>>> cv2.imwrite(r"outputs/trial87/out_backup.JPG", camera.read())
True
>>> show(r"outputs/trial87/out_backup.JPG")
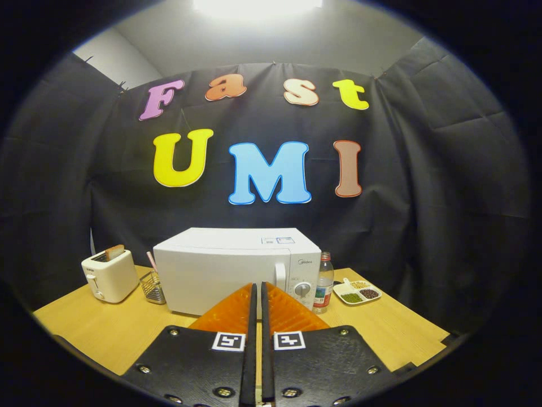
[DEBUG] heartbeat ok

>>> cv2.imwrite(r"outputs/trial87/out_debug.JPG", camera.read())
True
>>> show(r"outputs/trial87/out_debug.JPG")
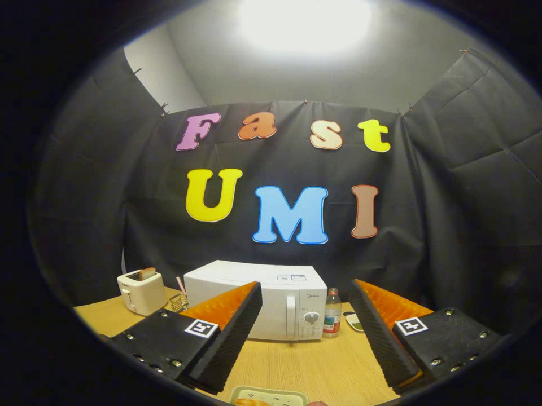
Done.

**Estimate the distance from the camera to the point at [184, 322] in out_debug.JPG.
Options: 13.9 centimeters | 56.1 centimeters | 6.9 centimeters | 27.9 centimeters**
6.9 centimeters

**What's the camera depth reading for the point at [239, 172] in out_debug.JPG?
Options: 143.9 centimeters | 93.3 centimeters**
93.3 centimeters

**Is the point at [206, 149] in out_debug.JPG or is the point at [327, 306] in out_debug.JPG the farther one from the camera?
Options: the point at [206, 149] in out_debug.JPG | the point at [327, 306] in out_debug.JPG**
the point at [206, 149] in out_debug.JPG

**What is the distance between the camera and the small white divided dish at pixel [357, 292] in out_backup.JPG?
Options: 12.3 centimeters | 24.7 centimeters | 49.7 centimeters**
49.7 centimeters

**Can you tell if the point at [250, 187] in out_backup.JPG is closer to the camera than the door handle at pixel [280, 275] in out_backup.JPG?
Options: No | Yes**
No

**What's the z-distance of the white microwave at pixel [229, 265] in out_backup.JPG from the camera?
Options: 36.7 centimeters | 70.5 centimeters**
36.7 centimeters

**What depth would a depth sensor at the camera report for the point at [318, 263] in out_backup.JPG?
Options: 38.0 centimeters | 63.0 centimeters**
38.0 centimeters

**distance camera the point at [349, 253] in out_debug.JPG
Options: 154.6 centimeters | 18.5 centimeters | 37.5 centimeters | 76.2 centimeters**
76.2 centimeters

